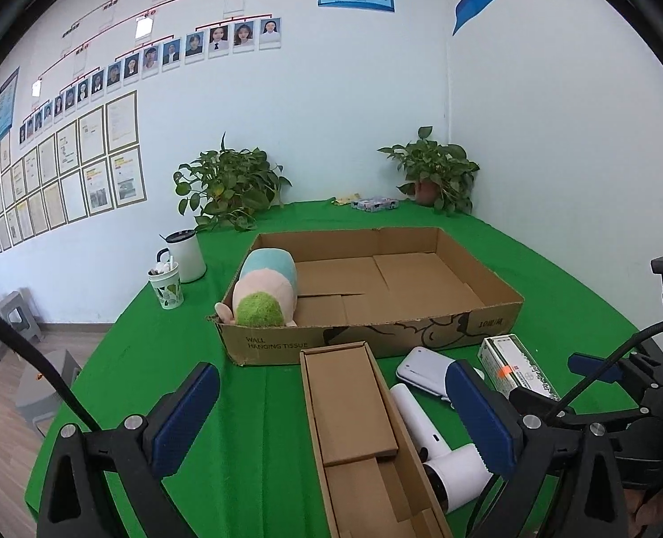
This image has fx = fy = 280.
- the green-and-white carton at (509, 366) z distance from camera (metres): 0.324
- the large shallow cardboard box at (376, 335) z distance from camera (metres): 0.391
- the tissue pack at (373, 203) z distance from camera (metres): 1.296
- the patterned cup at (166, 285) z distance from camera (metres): 0.546
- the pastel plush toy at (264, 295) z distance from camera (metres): 0.390
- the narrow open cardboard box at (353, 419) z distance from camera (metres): 0.265
